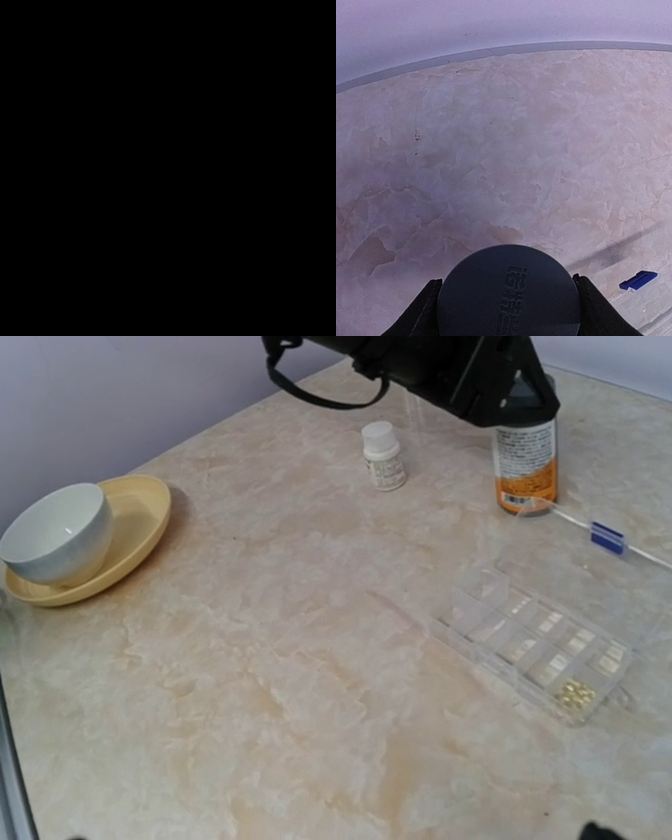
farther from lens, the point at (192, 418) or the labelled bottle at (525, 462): The point at (192, 418).
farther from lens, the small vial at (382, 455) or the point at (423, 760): The small vial at (382, 455).
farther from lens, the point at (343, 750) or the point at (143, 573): The point at (143, 573).
